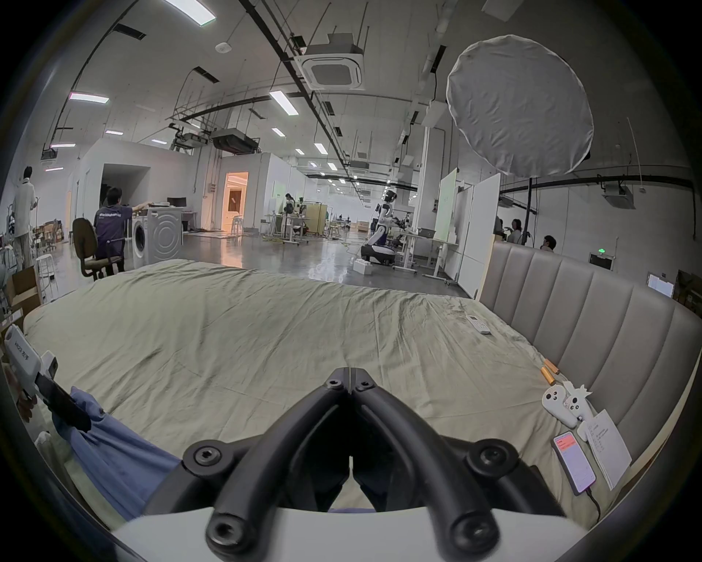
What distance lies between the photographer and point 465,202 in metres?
3.252

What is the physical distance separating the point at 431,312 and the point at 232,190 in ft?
26.638

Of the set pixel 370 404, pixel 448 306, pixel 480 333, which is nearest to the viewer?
pixel 370 404

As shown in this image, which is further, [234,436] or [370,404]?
[234,436]

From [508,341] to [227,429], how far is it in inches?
33.10

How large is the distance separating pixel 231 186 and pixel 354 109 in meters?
5.136

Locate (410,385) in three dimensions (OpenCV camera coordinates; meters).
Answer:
(0.128, 0.225, 0.400)

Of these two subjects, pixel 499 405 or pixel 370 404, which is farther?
pixel 499 405

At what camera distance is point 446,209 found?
3682mm

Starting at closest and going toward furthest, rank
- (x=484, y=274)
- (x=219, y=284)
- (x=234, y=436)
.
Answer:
(x=234, y=436), (x=219, y=284), (x=484, y=274)

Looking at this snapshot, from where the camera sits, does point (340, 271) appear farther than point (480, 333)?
Yes

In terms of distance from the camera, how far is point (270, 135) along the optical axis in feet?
20.014

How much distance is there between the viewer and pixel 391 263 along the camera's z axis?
13.774 ft

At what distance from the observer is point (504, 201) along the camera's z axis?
6.951 meters

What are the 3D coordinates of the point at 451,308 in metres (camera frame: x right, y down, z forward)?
(0.459, 0.124, 0.879)

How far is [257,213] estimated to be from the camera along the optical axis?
644.0 centimetres

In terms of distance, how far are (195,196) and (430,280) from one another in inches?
304.92

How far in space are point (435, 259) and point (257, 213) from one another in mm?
5843

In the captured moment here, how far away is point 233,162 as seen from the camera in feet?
19.605

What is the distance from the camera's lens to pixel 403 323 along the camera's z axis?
0.686m

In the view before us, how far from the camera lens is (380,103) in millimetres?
4885

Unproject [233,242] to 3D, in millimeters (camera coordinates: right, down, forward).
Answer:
(-3149, -1023, 4903)

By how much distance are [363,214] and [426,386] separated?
7.013m
